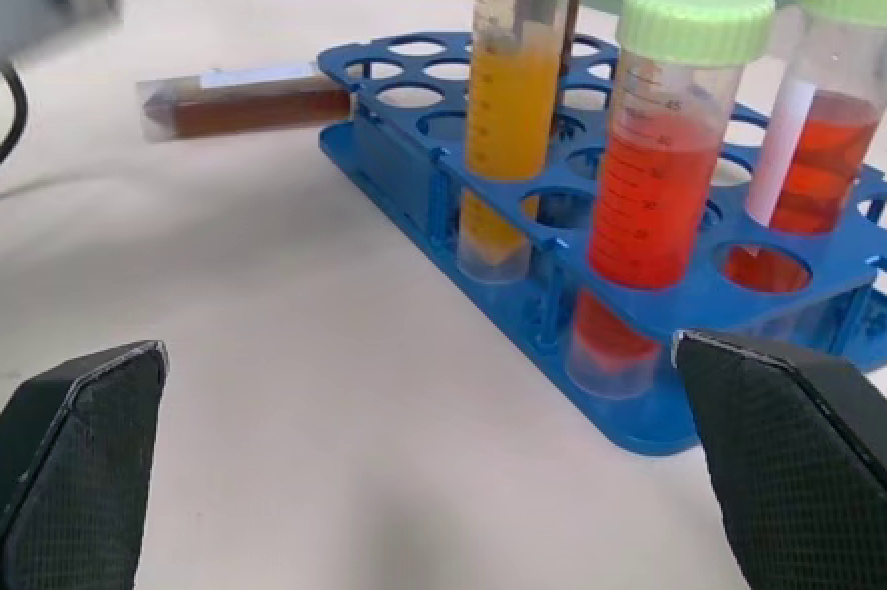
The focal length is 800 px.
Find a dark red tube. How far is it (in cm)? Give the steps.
Pixel: (253, 99)
Opposite edges: (241, 69), (248, 133)
Apparent span = √((248 − 241)² + (133 − 69)²) = 64 px
Real span ≈ 3.1 cm
Distance from the camera = focal length × real span ÷ apparent span = 800 × 3.1 ÷ 64 = 38.8 cm
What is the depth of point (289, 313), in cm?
27.4
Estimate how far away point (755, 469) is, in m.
0.084
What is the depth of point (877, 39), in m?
0.200
